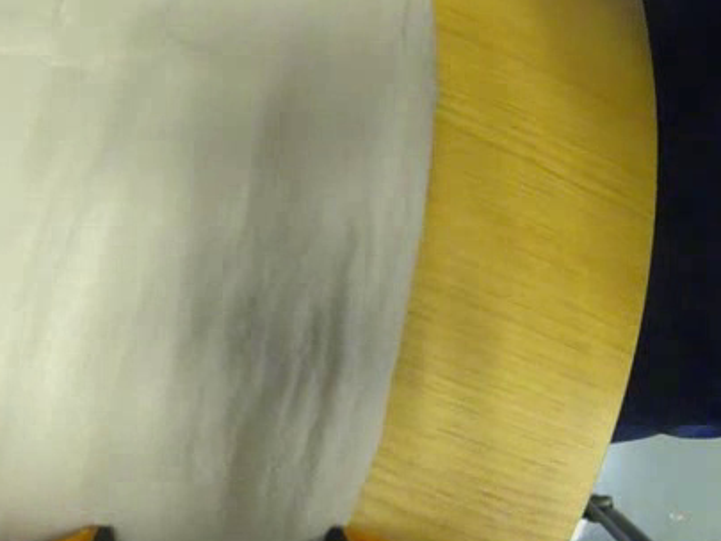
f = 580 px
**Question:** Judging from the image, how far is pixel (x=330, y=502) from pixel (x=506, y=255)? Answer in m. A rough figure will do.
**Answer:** 0.09 metres

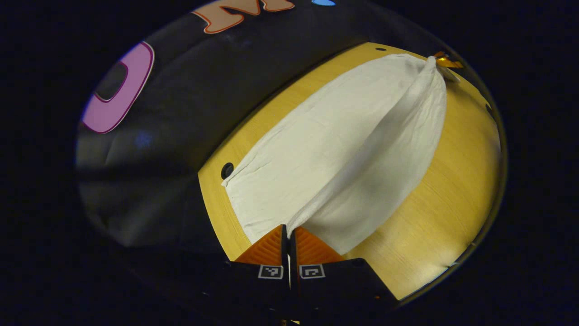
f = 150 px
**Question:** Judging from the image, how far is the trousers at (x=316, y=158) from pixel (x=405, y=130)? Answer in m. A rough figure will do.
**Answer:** 0.18 metres

